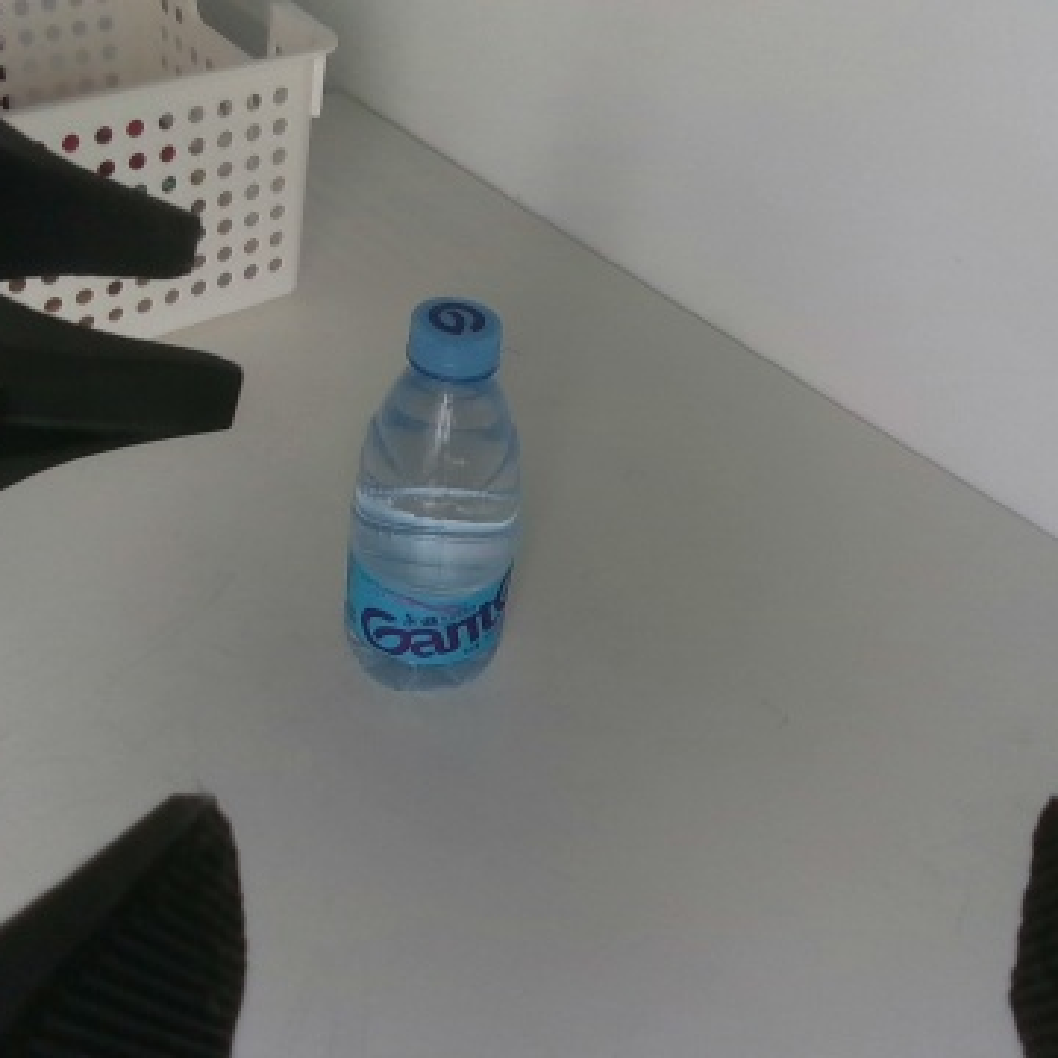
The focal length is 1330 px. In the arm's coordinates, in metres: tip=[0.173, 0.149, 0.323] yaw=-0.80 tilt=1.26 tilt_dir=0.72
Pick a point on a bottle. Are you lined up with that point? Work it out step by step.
Bottle: pixel (436, 480)
Going straight down, the gripper lands: below the image
Error right in the image ≈ -0.025 m
Error up in the image ≈ 0.299 m
Image right, in the arm's axes = (cos(yaw), sin(yaw)) = (cos(-0.80), sin(-0.80)) = (0.697, -0.717)
Image up, in the arm's axes = (-sin(yaw), cos(yaw)) = (0.717, 0.697)
Move = error right × image right + error up × image up = -0.025 × (0.697, -0.717) + 0.299 × (0.717, 0.697) = (0.197, 0.226) m
Goal = tip + move = (0.173, 0.149) + (0.197, 0.226) = (0.370, 0.375) m
Length of the move = √(0.197² + 0.226²) = 0.300 m
Lined up (within 0.02 m)? 0.300 ≥ 0.02, so no
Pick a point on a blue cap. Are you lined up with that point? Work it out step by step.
Blue cap: pixel (456, 333)
Going straight down, the gripper lands: below the image
Error right in the image ≈ -0.024 m
Error up in the image ≈ 0.314 m
Image right, in the arm's axes = (cos(yaw), sin(yaw)) = (cos(-0.80), sin(-0.80)) = (0.697, -0.717)
Image up, in the arm's axes = (-sin(yaw), cos(yaw)) = (0.717, 0.697)
Move = error right × image right + error up × image up = -0.024 × (0.697, -0.717) + 0.314 × (0.717, 0.697) = (0.208, 0.236) m
Goal = tip + move = (0.173, 0.149) + (0.208, 0.236) = (0.381, 0.385) m
Length of the move = √(0.208² + 0.236²) = 0.315 m
Lined up (within 0.02 m)? 0.315 ≥ 0.02, so no
